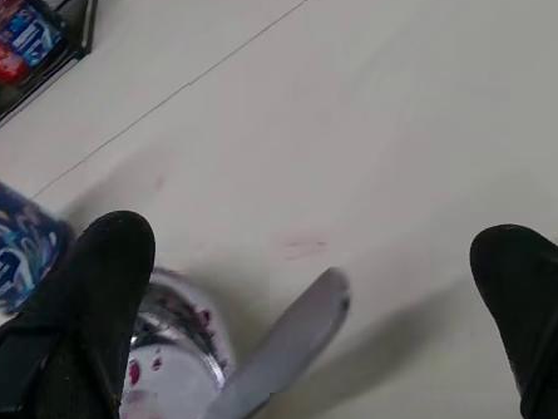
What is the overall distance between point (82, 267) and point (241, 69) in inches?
9.14

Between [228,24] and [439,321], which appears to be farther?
[228,24]

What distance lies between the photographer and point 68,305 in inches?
2.71

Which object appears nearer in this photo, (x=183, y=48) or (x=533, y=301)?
(x=533, y=301)

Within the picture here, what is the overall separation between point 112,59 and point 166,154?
0.191m

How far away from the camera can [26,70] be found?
510mm

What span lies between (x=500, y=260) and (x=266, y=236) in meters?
0.119

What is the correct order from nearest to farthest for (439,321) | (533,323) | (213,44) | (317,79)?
(533,323) → (439,321) → (317,79) → (213,44)

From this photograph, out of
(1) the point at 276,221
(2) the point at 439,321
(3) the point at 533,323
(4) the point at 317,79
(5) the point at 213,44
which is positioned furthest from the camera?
(5) the point at 213,44

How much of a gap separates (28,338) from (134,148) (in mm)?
261

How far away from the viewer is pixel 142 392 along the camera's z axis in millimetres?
190

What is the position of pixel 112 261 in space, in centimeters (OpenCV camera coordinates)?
(-2.9, 0.9, 8.6)

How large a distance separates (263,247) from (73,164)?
0.702ft

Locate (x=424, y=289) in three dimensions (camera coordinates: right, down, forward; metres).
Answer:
(0.044, 0.024, 0.151)

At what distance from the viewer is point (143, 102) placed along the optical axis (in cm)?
34.1

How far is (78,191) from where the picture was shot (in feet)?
1.057

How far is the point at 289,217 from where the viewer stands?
0.200 meters

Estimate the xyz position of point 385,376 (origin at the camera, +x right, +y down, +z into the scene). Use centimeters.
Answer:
(3.0, 4.8, 14.1)

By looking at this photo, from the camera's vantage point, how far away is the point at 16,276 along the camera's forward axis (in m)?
0.244

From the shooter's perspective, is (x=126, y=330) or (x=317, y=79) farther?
(x=317, y=79)

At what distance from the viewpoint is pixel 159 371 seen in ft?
0.614

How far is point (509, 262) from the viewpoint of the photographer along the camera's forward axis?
0.288 feet

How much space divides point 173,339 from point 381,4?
0.623 ft
